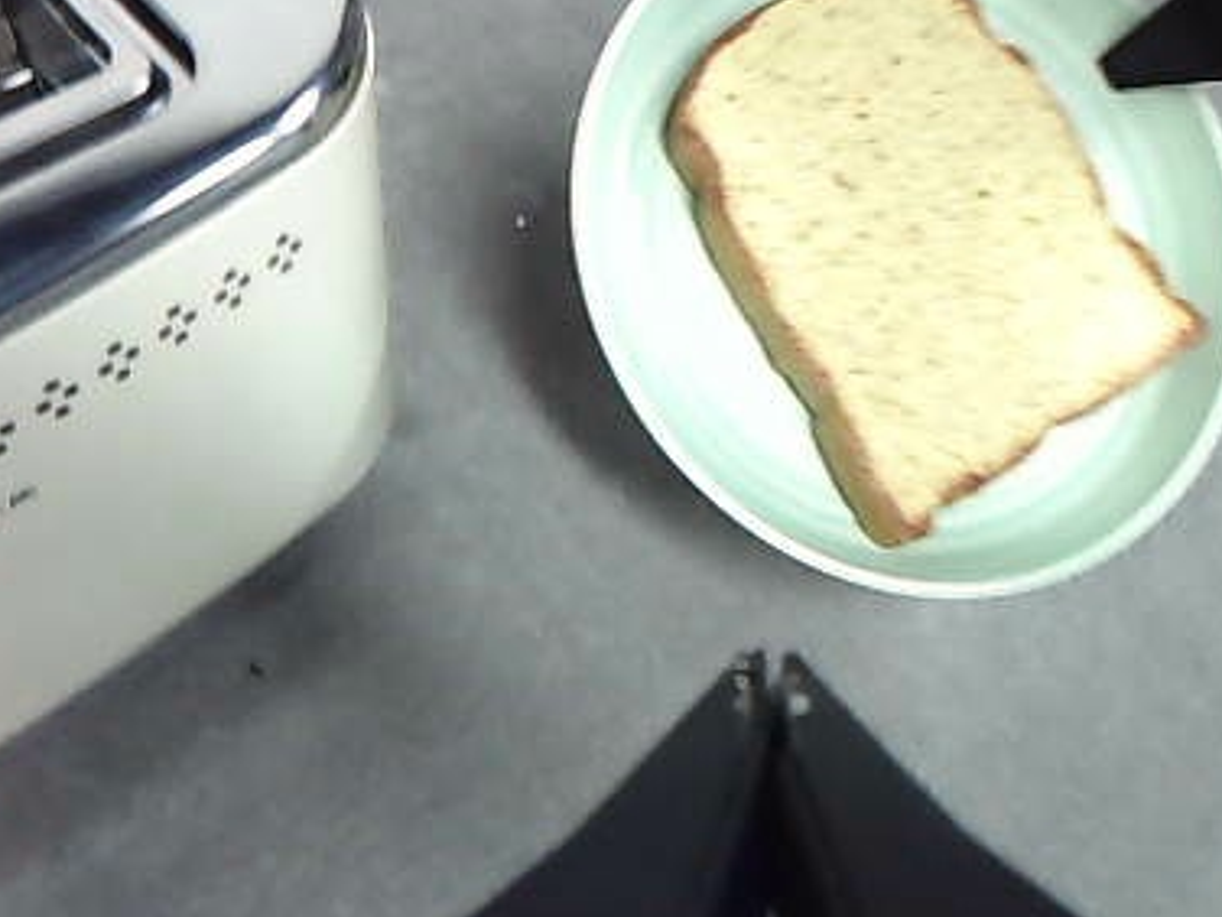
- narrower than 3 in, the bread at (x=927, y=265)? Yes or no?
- No
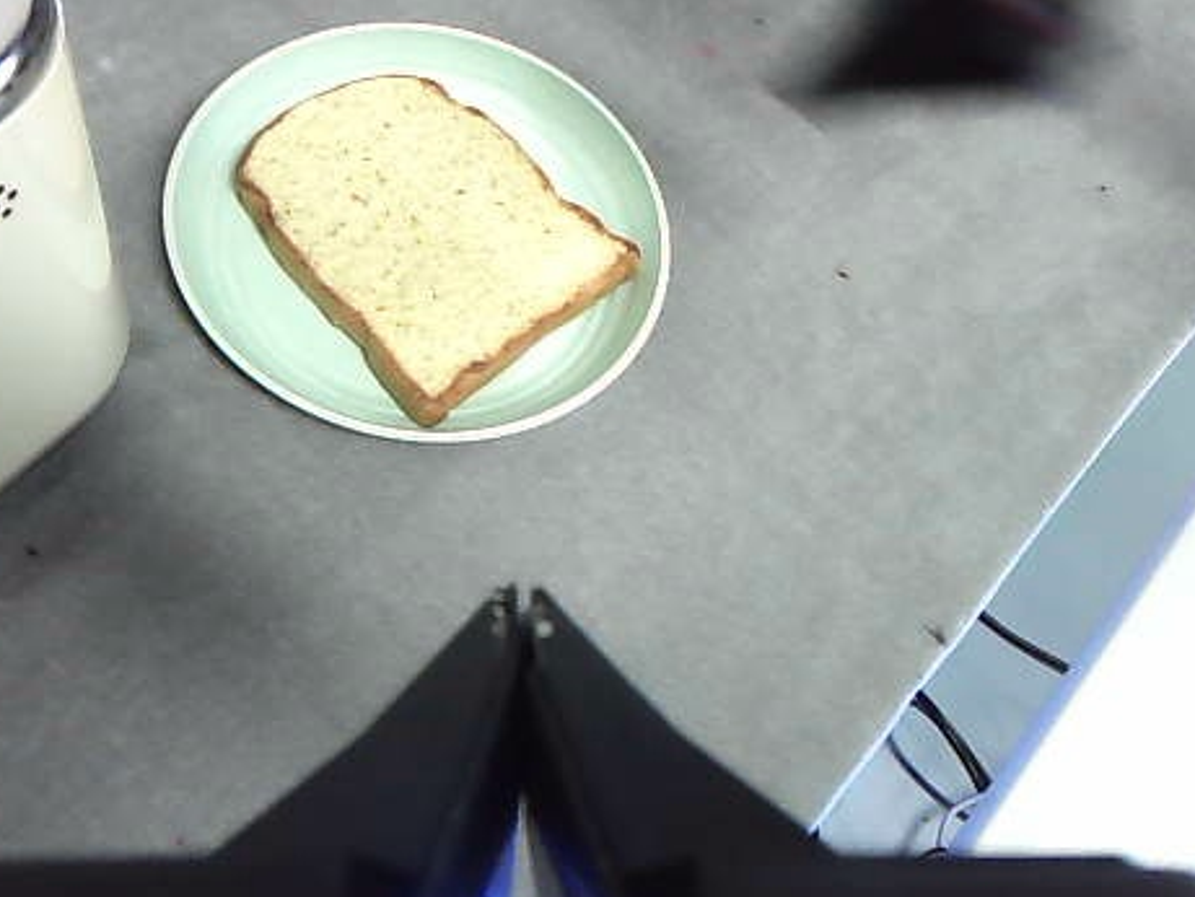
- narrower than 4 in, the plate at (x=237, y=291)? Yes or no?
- No
